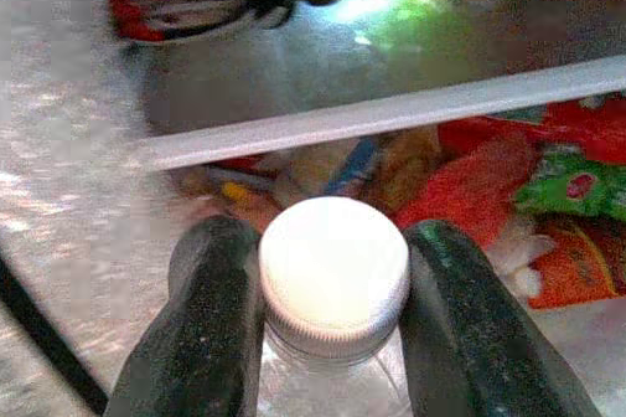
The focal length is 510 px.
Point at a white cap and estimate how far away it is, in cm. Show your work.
Pixel: (334, 273)
Endpoints: (334, 196), (334, 361)
Apparent span = 361 - 196 = 165 px
Actual span: about 3.1 cm
Depth = focal length * actual span / apparent span = 510 * 3.1 / 165 = 9.6 cm
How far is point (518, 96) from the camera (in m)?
0.31
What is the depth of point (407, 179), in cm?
39.7
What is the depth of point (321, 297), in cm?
8.5
